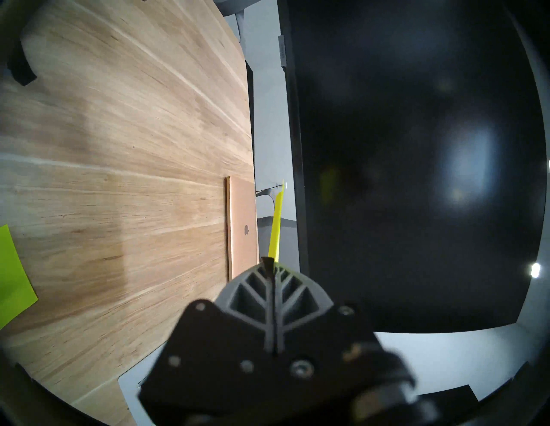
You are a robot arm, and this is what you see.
For point [387, 186] versus point [236, 88], closer to the camera is point [387, 186].
Point [385, 182] has a depth from the camera of 250 millimetres.
Point [194, 296] sits deeper in the scene than point [81, 132], by 203 millimetres.
Looking through the camera, point [79, 179] is about 198 millimetres away.
Point [81, 132] lies at a distance from point [79, 179] of about 54 millimetres.
The estimated distance from point [236, 88] to point [327, 10] is 456 millimetres.
Point [327, 10] lies at roughly 225 millimetres from the camera.
